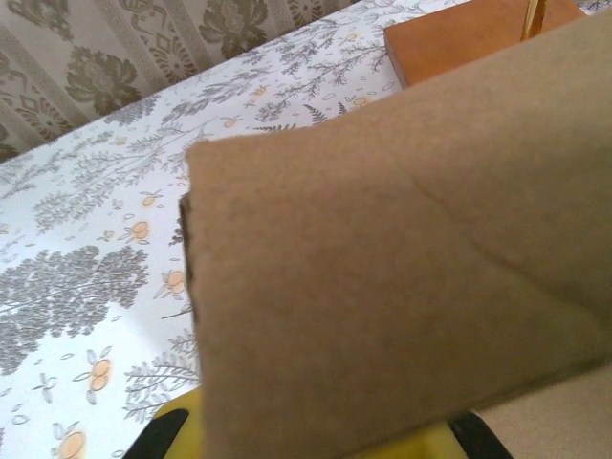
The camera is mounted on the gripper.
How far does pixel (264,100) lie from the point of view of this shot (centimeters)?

31.0 cm.

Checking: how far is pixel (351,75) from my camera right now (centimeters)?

29.9 cm.

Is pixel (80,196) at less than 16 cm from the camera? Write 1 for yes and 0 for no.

0

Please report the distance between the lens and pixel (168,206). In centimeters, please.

26.5 cm.

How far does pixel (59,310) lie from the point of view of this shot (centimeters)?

23.6 cm.

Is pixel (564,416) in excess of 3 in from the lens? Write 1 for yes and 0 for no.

1

